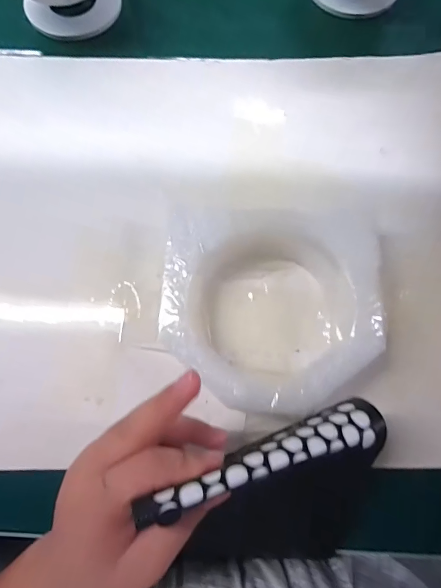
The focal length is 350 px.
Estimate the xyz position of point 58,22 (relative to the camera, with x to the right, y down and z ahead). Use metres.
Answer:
(-0.159, -0.265, 0.345)

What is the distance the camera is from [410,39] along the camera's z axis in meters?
0.378

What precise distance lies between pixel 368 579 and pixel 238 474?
17.0 centimetres

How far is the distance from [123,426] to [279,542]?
208mm

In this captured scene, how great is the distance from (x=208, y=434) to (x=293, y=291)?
0.124 metres

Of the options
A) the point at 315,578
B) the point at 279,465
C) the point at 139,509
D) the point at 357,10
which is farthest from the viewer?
the point at 357,10

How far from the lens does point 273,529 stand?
0.293m

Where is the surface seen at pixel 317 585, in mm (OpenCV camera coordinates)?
(59, 178, 216)

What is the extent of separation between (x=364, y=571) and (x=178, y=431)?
0.188m

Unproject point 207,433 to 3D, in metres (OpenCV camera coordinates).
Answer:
(-0.008, 0.079, 0.198)

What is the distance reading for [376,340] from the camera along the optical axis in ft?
0.742

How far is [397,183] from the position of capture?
0.294 meters

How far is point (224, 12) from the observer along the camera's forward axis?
0.367 metres

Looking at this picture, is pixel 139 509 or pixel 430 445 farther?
pixel 430 445

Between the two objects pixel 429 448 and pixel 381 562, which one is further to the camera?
pixel 381 562

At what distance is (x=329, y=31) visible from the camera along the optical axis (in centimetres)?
38.0

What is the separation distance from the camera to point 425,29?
1.224ft

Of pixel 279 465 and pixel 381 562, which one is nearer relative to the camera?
pixel 279 465

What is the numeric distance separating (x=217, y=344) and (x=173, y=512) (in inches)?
4.92

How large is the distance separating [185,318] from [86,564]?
134 millimetres

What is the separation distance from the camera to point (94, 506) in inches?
6.19

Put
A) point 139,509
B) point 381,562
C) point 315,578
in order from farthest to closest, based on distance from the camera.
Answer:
point 381,562, point 315,578, point 139,509

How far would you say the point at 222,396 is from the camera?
0.218 m
